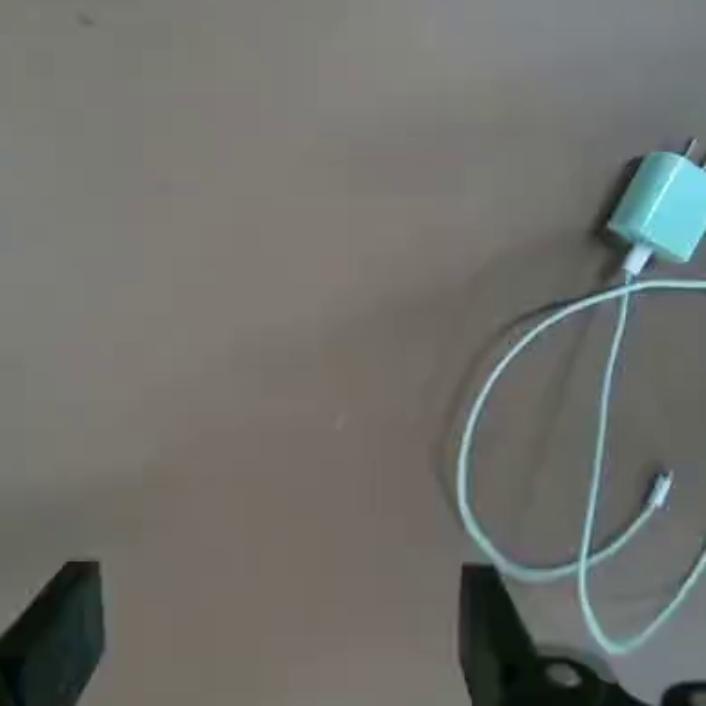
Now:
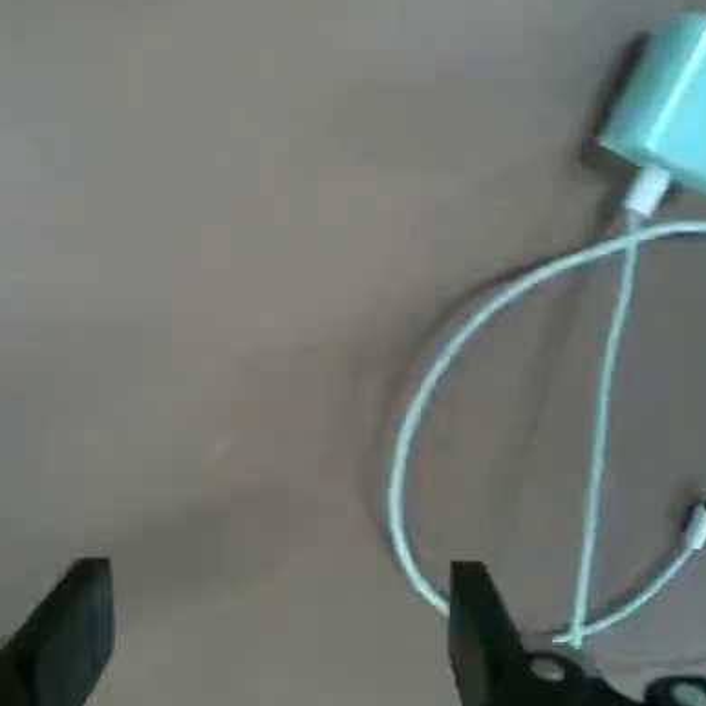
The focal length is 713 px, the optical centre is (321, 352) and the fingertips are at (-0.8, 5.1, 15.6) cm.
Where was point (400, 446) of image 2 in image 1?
[466, 428]
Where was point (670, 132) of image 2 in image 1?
[653, 222]
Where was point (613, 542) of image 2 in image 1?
[606, 500]
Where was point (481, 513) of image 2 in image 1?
[516, 480]
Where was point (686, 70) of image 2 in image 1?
[663, 185]
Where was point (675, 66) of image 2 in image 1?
[656, 183]
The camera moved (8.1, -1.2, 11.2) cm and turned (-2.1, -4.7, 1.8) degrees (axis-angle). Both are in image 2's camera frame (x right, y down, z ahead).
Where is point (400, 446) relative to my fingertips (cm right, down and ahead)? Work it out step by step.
Match in image 1: (466, 428)
Lens distortion: small
With the camera's turn undone = (466, 428) rotated by (2.1, 4.7, -1.8) degrees = (529, 397)
Parallax in x = 529 − 400 = 129 px
Pixels from centre = 529 − 321 = 208 px
Depth = (focal length × move right − pixels from centre × move ahead) / parallax = (713 × 8.1 − 208 × 11.2) / 129 = (5775.3 − 2329.6) / 129 = 3445.7 / 129 = 26.7 cm
Right of the camera = (x − centre x) × depth / focal length = (400 − 321) × 26.7 / 713 = 3.0 cm
Down from the camera = (y − centre y) × depth / focal length = (446 − 352) × 26.7 / 713 = 3.5 cm
From the fingertips = (right, down, depth) − fingertips = (3.0, 3.5, 26.7) − (-0.8, 5.1, 15.6) = (3.8, -1.6, 11.1) cm
Is that point where the fingertips would close? no
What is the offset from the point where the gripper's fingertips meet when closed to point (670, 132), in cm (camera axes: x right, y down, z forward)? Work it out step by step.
Match in image 1: (653, 222)
Lens distortion: small
With the camera's turn undone = (653, 222) rotated by (2.1, 4.7, -1.8) degrees = (725, 177)
Parallax in x = 725 − 670 = 55 px
Pixels from centre = 725 − 321 = 404 px
Depth = (focal length × move right − pixels from centre × move ahead) / parallax = (713 × 8.1 − 404 × 11.2) / 55 = (5775.3 − 4524.8) / 55 = 1250.5 / 55 = 22.7 cm
Right of the camera = (x − centre x) × depth / focal length = (670 − 321) × 22.7 / 713 = 11.1 cm
Down from the camera = (y − centre y) × depth / focal length = (132 − 352) × 22.7 / 713 = -7.0 cm
From the fingertips = (right, down, depth) − fingertips = (11.1, -7.0, 22.7) − (-0.8, 5.1, 15.6) = (11.9, -12.1, 7.1) cm
Is that point where the fingertips would close? no
